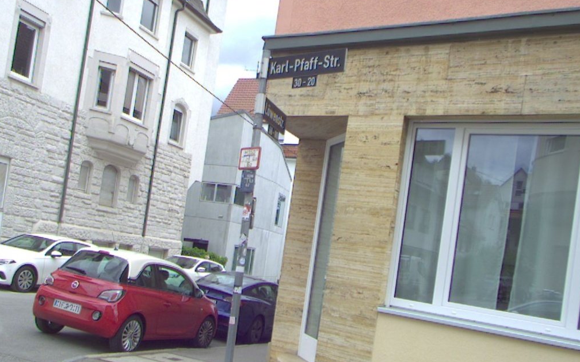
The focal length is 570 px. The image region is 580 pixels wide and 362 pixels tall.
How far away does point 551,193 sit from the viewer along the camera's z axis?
5.61 m

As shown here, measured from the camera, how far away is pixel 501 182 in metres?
5.96

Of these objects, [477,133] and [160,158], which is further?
[160,158]

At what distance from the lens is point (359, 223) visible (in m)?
6.20

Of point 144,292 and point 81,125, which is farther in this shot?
point 81,125

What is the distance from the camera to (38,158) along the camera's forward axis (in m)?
17.8

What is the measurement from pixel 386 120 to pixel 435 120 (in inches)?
19.9

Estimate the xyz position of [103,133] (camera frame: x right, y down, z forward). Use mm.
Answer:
(-6583, -1613, 19854)

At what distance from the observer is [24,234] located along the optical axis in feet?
57.2

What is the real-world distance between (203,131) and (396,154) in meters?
21.9

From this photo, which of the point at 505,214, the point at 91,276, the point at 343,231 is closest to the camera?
the point at 505,214

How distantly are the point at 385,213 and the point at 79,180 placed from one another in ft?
52.0

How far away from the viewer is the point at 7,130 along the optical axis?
16.7 m

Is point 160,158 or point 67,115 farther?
point 160,158

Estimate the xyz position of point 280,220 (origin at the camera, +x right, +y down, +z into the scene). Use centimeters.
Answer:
(-83, 316, 4678)

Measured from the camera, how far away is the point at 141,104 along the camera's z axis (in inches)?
857

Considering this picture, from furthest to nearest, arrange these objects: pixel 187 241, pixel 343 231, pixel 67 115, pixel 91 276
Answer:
pixel 187 241 → pixel 67 115 → pixel 91 276 → pixel 343 231

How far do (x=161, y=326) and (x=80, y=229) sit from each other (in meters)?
12.0

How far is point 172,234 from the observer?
81.3 feet

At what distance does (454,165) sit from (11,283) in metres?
10.6

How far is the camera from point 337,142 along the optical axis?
7.61 metres

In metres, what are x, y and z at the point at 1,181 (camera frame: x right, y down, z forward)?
(-8.71, 0.00, 16.67)

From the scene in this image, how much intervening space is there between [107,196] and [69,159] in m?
2.62
